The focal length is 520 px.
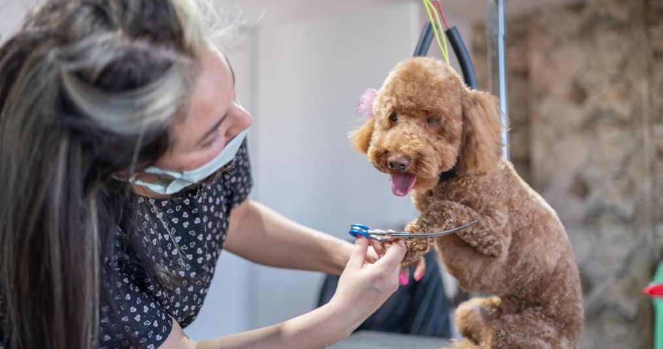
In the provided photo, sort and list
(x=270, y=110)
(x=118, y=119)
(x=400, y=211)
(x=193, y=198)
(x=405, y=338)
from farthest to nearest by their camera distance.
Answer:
(x=270, y=110), (x=400, y=211), (x=405, y=338), (x=193, y=198), (x=118, y=119)

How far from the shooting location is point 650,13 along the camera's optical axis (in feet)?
7.95

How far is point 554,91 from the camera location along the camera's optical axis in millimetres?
2633

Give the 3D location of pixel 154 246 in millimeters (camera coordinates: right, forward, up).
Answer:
(-254, 756, -103)

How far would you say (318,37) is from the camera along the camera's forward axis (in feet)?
7.13

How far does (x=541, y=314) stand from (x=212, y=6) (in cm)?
54

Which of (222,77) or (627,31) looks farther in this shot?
(627,31)

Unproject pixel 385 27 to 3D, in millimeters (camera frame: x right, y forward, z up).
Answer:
(196, 1921, 539)

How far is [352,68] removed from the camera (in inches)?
80.6

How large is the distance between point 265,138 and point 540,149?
1384mm

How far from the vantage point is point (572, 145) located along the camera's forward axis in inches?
102

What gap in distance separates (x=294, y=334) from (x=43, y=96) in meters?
0.41

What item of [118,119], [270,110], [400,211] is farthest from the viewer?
[270,110]

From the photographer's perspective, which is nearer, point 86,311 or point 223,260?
point 86,311

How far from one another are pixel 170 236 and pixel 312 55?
4.99 feet

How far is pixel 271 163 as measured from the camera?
239 centimetres

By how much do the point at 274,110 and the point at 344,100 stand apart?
400 millimetres

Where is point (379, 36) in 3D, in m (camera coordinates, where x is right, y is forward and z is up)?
(0.18, 1.94, 0.51)

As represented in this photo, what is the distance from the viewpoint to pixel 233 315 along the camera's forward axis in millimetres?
2332

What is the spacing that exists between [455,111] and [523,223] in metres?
0.16

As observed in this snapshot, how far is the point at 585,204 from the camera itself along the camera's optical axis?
8.33 ft

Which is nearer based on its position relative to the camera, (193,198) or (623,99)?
(193,198)

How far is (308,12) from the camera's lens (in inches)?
99.7
